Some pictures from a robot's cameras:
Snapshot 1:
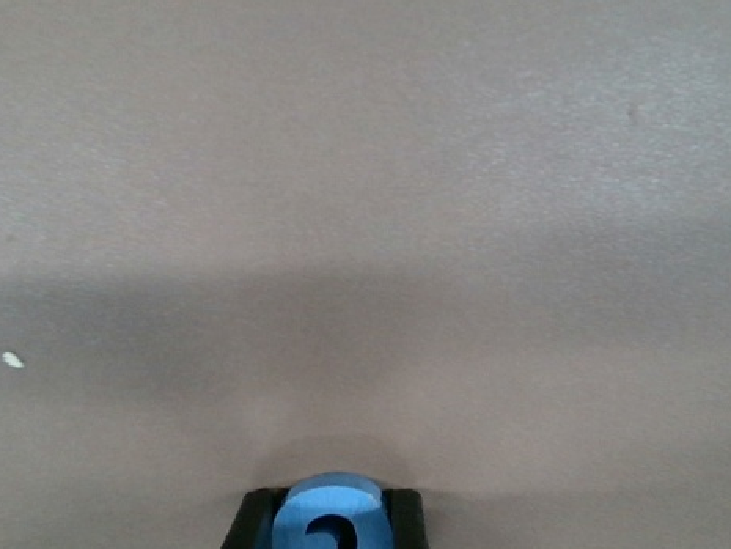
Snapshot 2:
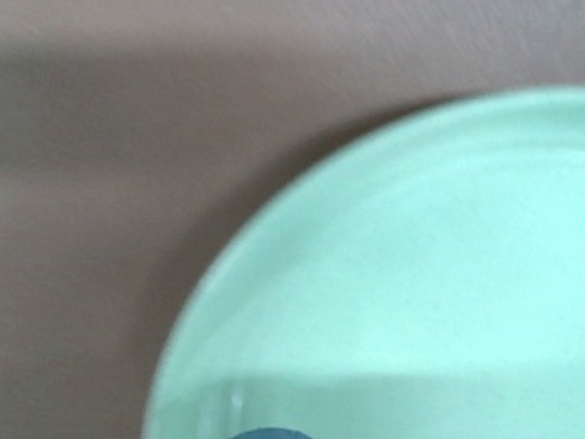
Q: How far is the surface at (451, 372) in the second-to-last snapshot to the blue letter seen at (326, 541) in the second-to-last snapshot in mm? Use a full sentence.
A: The estimated distance from the blue letter seen at (326, 541) in the second-to-last snapshot to the surface at (451, 372) in the second-to-last snapshot is 52mm.
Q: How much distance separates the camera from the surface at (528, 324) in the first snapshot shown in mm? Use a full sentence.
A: The surface at (528, 324) in the first snapshot shown is at a depth of 150mm.
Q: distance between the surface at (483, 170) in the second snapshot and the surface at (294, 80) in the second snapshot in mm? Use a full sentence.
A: A string stretched from the surface at (483, 170) in the second snapshot to the surface at (294, 80) in the second snapshot would measure 52mm.
